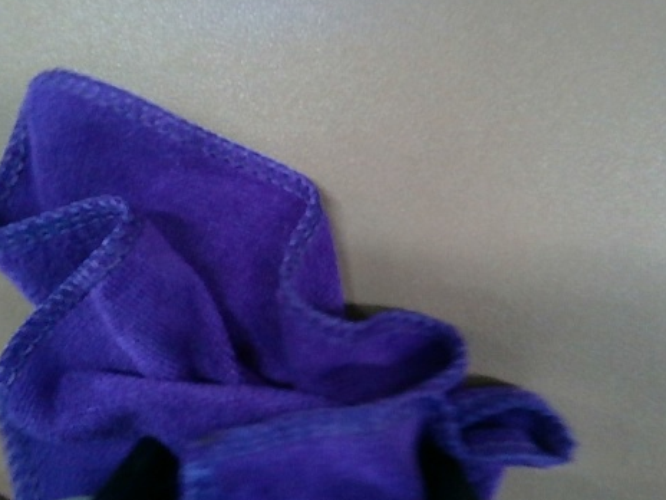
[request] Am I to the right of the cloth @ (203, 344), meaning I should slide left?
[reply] Yes.
